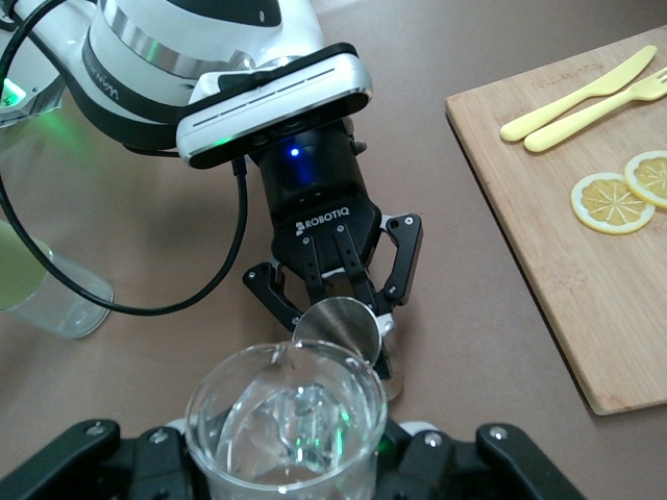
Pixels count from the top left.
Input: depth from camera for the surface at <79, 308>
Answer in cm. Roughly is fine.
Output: 41 cm
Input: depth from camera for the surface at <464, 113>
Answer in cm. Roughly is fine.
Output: 42 cm
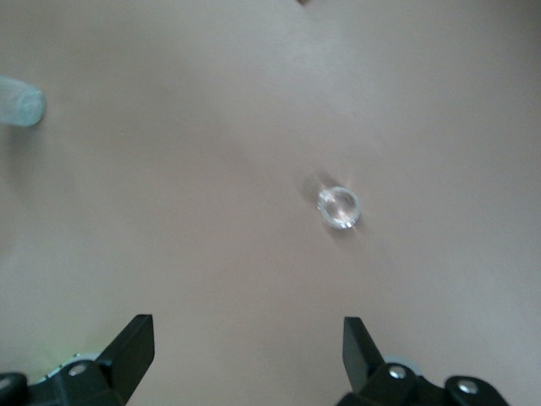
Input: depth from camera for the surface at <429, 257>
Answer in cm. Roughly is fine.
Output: 42 cm
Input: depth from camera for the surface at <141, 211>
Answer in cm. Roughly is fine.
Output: 52 cm
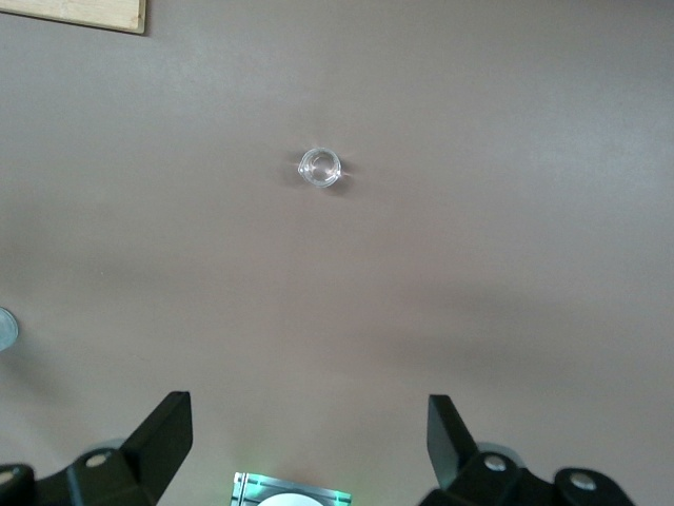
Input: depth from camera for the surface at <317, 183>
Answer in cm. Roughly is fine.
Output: 56 cm
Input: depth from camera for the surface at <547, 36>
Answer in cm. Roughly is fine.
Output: 51 cm
